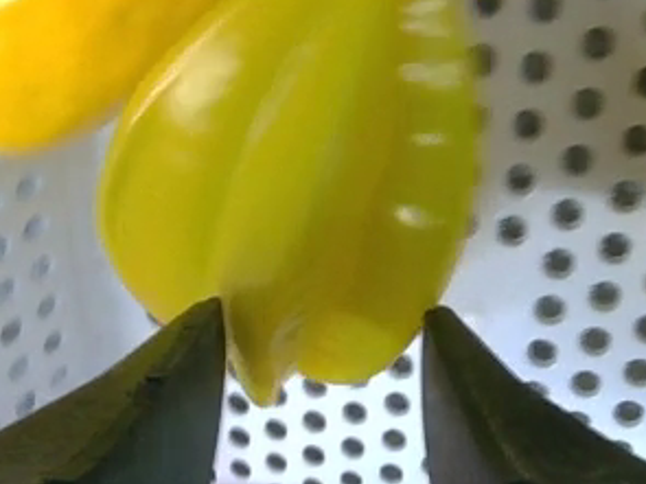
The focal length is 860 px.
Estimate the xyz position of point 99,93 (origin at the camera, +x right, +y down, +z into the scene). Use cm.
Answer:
(-3.4, -2.3, 13.3)

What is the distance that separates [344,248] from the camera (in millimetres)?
140

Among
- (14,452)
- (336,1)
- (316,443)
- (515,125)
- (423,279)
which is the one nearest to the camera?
(14,452)

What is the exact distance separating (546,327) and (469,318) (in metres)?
0.017

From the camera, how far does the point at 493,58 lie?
0.165 metres

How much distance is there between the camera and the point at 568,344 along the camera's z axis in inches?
7.52

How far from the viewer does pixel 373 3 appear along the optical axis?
0.120 m

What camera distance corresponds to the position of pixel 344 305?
148 millimetres

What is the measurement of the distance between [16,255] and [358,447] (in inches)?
3.84

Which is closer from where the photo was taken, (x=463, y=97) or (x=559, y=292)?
(x=463, y=97)

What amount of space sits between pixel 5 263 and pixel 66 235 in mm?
17

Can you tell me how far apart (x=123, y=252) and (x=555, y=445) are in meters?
0.088

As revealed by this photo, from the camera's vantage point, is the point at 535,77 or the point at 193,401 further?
the point at 535,77

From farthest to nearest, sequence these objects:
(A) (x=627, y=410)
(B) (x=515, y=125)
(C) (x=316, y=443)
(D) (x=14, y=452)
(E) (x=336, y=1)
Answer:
(C) (x=316, y=443) > (A) (x=627, y=410) > (B) (x=515, y=125) > (E) (x=336, y=1) > (D) (x=14, y=452)

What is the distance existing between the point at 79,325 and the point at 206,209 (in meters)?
0.098

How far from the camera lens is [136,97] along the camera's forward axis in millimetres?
134

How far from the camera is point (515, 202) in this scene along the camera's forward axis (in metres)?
0.178

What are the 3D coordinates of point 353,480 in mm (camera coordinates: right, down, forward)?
(8, 64, 232)

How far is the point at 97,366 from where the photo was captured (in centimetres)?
23.4

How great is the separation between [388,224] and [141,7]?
0.165ft

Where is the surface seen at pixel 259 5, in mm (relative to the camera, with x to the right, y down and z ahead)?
(-9, -33, 121)

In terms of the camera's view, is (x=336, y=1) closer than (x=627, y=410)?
Yes

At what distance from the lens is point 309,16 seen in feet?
0.397
